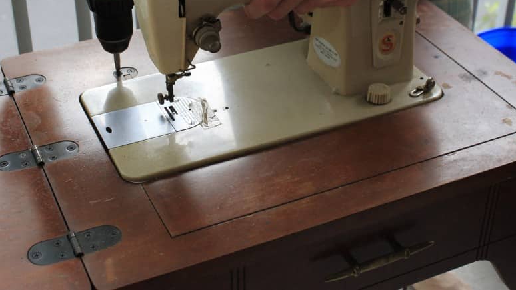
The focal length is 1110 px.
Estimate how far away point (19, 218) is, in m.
1.043
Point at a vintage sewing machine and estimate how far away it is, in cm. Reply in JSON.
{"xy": [263, 77], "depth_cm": 122.5}
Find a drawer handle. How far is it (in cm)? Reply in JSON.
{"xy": [379, 261], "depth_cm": 112.4}
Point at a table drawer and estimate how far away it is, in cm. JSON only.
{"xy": [411, 231], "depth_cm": 113.9}
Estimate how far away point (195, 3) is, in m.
1.060
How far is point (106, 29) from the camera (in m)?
1.111
